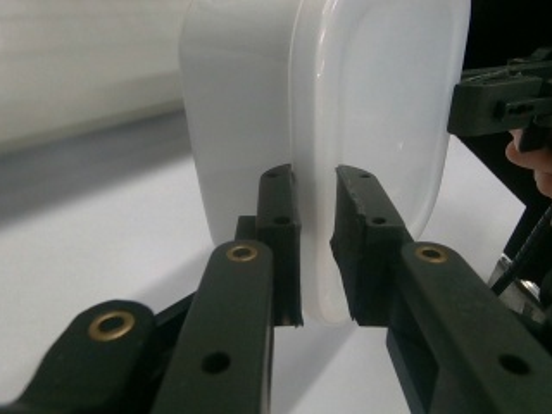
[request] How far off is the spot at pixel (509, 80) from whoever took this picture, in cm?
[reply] 16.7cm
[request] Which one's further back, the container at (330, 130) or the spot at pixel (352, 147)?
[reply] The spot at pixel (352, 147)
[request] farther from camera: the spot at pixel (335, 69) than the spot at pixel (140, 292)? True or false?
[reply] False
